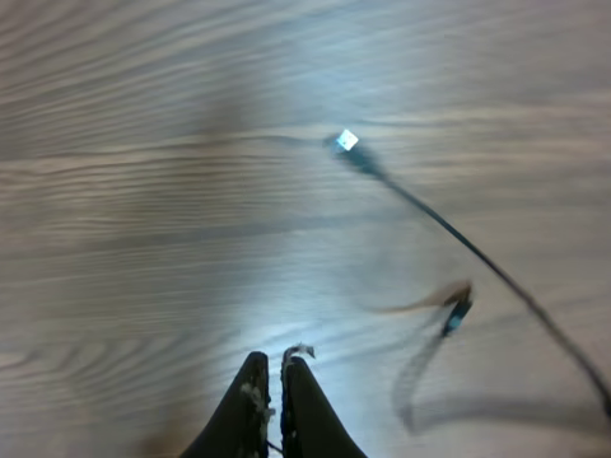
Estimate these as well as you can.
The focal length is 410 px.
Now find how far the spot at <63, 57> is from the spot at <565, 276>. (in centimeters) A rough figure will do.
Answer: 44 cm
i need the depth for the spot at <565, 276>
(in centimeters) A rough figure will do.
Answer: 37 cm
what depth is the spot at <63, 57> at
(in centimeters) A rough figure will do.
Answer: 29 cm
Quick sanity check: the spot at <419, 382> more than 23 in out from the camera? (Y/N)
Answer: N
